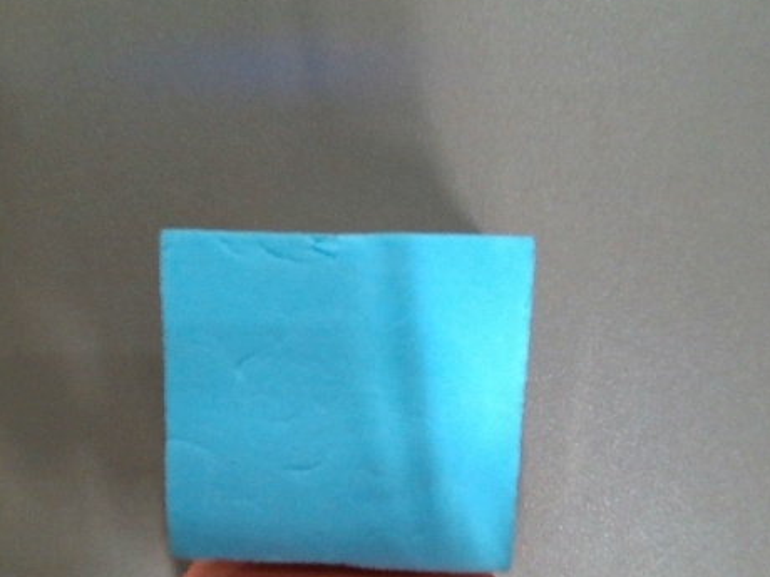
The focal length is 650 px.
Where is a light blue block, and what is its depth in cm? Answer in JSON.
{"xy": [345, 370], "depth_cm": 10.9}
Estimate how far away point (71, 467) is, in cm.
17.3
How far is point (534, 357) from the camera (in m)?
0.165
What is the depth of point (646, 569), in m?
0.172
